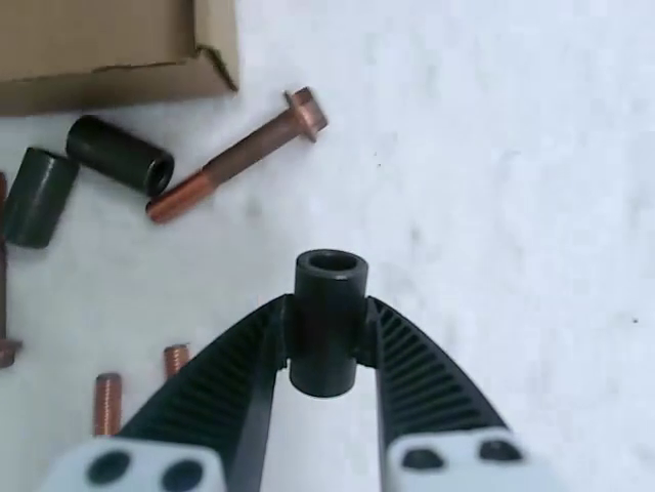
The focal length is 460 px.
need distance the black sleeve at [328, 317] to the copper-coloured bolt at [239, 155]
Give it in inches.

3.0

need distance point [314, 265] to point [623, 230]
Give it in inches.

4.6

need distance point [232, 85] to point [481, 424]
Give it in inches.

5.5

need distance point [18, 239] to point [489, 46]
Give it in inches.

7.2

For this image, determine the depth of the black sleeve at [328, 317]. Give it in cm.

12.1

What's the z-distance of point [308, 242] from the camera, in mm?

175

